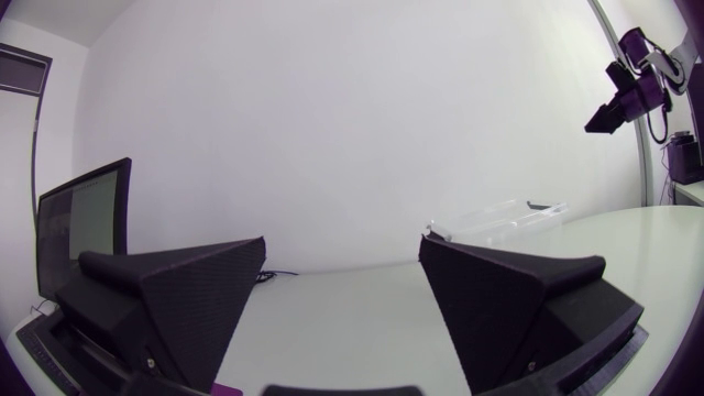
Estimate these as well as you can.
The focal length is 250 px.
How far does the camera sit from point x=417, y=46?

Approx. 76.5 centimetres

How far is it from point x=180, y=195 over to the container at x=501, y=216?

Approx. 114.5 centimetres

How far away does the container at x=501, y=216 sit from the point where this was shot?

Approx. 51.1 centimetres

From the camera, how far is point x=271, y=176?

Approx. 84.5 centimetres

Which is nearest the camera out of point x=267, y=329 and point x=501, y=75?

Point x=267, y=329

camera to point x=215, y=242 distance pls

Approx. 88.4 centimetres

